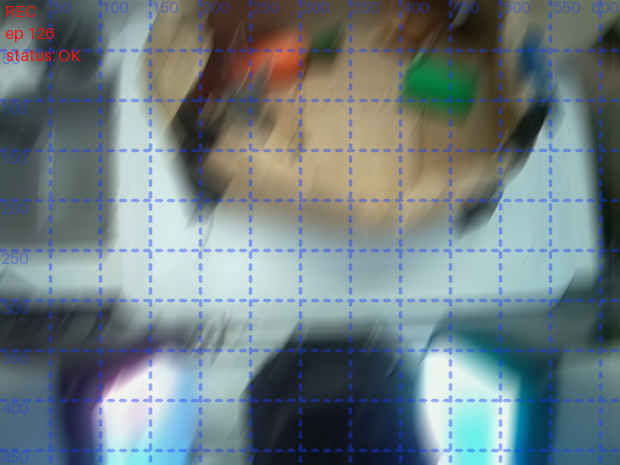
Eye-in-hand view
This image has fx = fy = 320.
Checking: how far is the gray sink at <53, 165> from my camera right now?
39.7 centimeters
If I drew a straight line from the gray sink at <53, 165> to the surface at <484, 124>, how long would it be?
49.9 centimeters
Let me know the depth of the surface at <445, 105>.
27.7 centimeters
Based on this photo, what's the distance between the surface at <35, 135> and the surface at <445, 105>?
36.8 centimeters
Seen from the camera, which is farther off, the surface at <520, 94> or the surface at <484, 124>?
the surface at <484, 124>
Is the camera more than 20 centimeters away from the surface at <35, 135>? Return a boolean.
true
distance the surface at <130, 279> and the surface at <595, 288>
45.1 centimeters
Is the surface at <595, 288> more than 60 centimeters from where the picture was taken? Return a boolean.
false
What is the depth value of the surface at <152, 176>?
30.5 centimeters
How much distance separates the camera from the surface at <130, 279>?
30.0 centimeters
